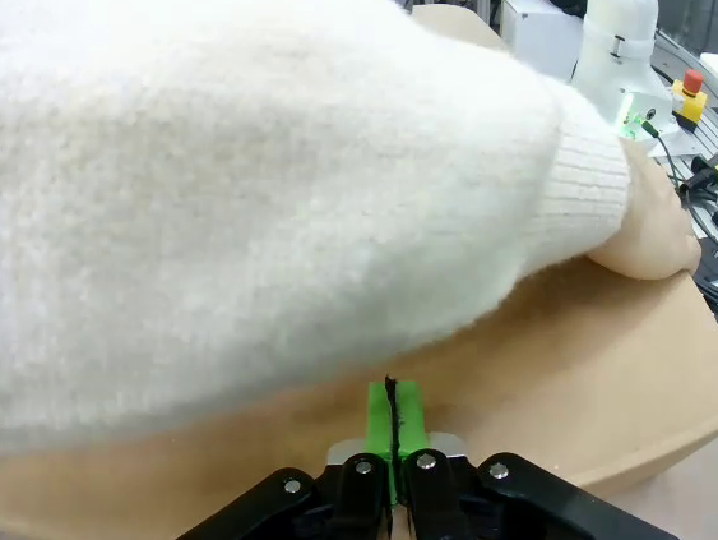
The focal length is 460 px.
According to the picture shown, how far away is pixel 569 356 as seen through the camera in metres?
0.175

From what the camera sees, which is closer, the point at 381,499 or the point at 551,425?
the point at 381,499

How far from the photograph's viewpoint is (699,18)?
7.002ft

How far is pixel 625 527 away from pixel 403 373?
0.119 meters

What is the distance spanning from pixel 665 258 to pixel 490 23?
6.784ft

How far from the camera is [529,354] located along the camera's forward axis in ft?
0.586

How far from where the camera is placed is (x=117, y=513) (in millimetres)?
144

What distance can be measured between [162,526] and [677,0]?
3615 mm

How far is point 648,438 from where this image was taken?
148mm

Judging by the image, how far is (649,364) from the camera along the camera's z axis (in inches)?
6.59

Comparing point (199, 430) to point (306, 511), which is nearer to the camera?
point (306, 511)

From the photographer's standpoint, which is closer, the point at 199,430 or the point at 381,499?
the point at 381,499

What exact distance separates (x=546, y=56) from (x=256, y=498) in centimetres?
201.0

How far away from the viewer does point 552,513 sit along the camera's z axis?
0.253 feet

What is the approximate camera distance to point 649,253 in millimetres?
173

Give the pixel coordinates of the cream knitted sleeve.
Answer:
(203, 181)

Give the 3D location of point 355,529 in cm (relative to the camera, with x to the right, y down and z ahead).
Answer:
(-0.1, 4.9, 7.8)

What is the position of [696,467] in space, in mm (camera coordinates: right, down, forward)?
(218, 126, 220)
